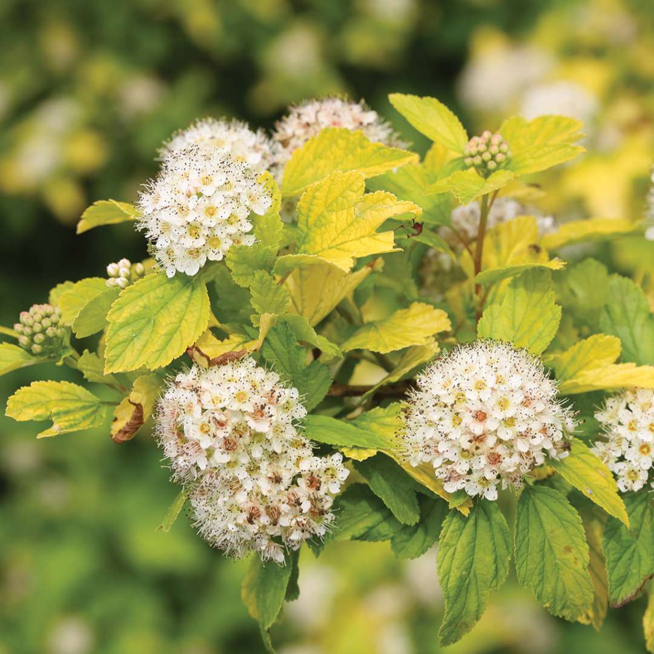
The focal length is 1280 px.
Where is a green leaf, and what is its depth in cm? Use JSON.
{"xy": [471, 565], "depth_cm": 33.5}
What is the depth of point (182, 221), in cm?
33.4
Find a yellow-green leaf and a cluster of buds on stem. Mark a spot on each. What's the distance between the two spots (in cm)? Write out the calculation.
Yellow-green leaf: at (343, 221), depth ≈ 34.0 cm
Cluster of buds on stem: at (41, 329), depth ≈ 35.2 cm
Difference in the image plane ≈ 8.8 cm
Depth difference = 35.2 - 34.0 = 1.2 cm
Distance = √(difference in the image plane² + depth difference²) = √(8.8² + 1.2²) = 8.9 cm
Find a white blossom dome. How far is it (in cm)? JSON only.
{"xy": [245, 459], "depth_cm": 32.7}
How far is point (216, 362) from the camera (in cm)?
33.3
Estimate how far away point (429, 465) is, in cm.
34.0
